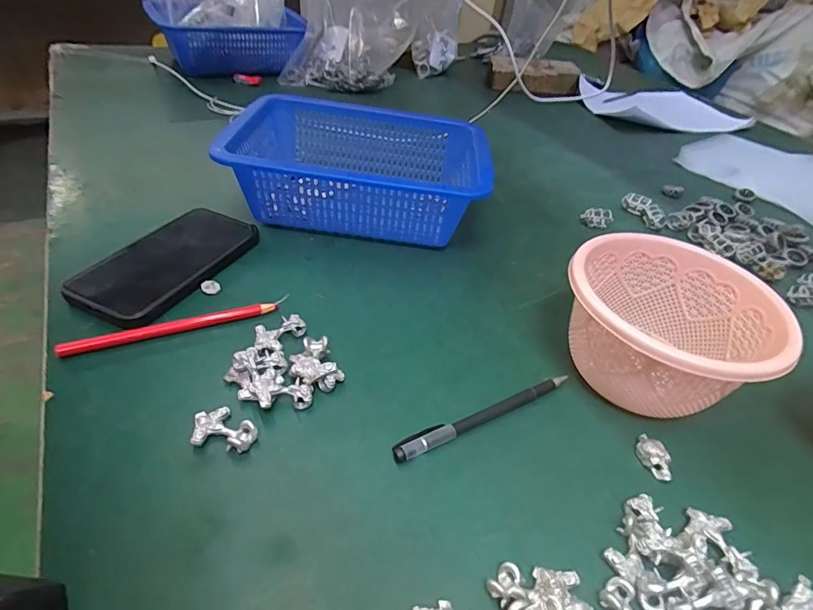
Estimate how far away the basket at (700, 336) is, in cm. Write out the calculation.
Opposite edges: (568, 327), (801, 329)
Actual size across the view ≈ 18.2 cm
Size in the image = √((801 − 568)² + (329 − 327)²) = 233 px
Focal length ≈ 460 px
Depth = focal length × actual size / size in the image = 460 × 18.2 / 233 = 35.9 cm
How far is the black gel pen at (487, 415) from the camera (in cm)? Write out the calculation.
Opposite edges: (393, 458), (568, 375)
Actual size across the view ≈ 13.7 cm
Size in the image = √((568 − 393)² + (458 − 375)²) = 194 px
Depth = focal length × actual size / size in the image = 460 × 13.7 / 194 = 32.5 cm
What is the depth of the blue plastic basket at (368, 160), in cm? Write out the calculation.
Opposite edges: (208, 149), (492, 190)
Actual size across the view ≈ 31.1 cm
Size in the image = √((492 − 208)² + (190 − 149)²) = 287 px
Depth = focal length × actual size / size in the image = 460 × 31.1 / 287 = 49.8 cm
